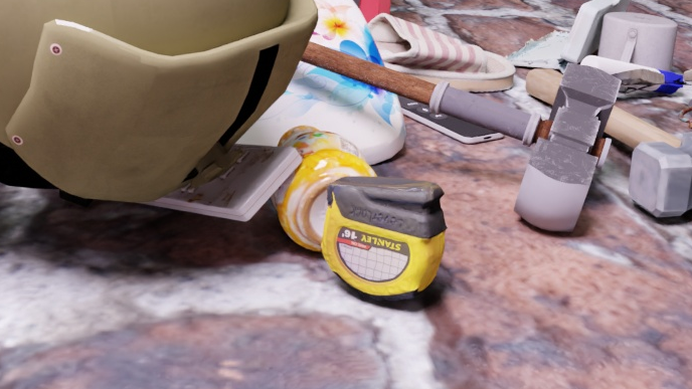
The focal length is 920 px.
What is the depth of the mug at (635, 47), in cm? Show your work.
Opposite edges: (598, 51), (673, 51)
Actual size ~ 8.1 cm
Size in the image = 673 - 598 = 75 px
Distance from the camera = focal length * actual size / size in the image = 920 * 8.1 / 75 = 99.4 cm
